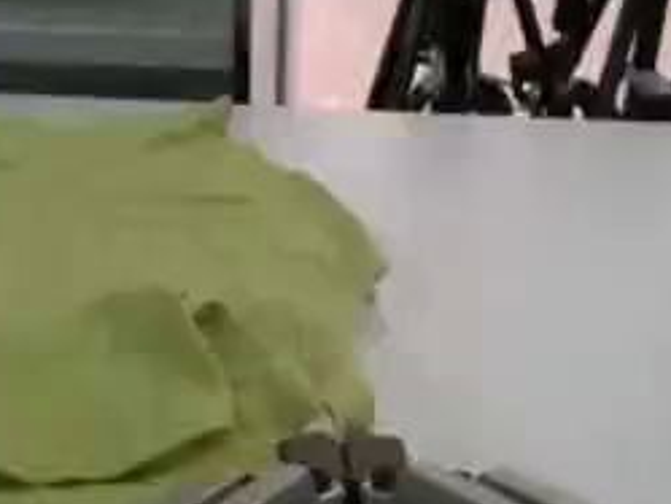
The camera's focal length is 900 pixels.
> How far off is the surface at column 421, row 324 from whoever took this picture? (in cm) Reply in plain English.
Its depth is about 34.0 cm.
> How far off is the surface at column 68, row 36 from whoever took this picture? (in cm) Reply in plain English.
Its depth is about 100.6 cm.
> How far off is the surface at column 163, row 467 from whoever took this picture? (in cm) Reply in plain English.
Its depth is about 25.7 cm.
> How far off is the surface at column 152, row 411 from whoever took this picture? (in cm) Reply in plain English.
Its depth is about 27.2 cm.
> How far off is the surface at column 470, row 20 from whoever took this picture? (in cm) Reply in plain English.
Its depth is about 98.8 cm.
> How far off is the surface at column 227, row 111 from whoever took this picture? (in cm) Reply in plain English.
Its depth is about 54.3 cm.
